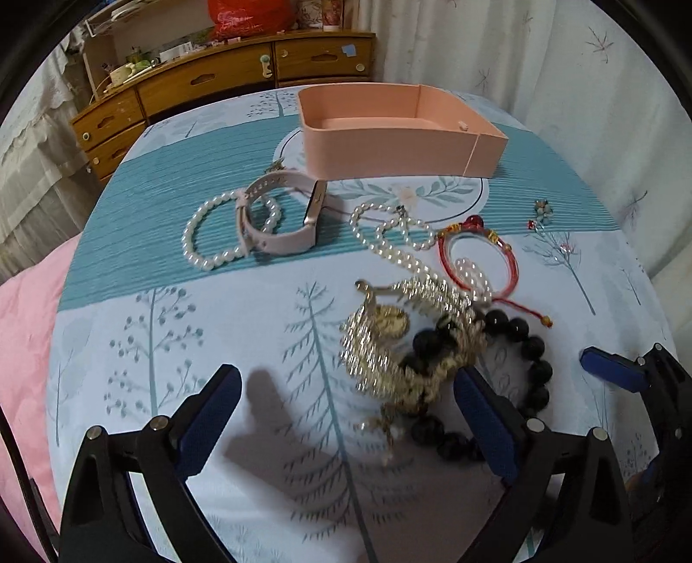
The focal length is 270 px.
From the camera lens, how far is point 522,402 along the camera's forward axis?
0.380ft

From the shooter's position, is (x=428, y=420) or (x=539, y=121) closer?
(x=428, y=420)

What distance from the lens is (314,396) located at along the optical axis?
4.74 inches

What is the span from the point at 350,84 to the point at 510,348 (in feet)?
0.941

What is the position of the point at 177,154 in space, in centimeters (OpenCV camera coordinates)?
(-19.0, -16.0, 23.1)

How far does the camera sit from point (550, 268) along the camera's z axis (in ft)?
0.536

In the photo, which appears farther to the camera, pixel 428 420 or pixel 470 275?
pixel 470 275

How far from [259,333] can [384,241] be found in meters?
0.093

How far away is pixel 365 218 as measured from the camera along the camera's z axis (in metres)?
0.177

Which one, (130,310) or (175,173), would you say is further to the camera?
(175,173)

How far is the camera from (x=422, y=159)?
190 millimetres

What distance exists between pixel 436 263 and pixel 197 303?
0.486 ft

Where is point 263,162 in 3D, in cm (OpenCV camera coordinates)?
(-7.3, -11.9, 21.2)

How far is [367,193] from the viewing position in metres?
0.190

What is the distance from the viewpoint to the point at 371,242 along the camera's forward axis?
16.6 centimetres

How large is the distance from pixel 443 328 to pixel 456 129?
244mm

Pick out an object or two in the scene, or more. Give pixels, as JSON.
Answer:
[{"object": "tangled gold chain", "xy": [389, 346]}]

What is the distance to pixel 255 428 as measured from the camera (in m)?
0.111
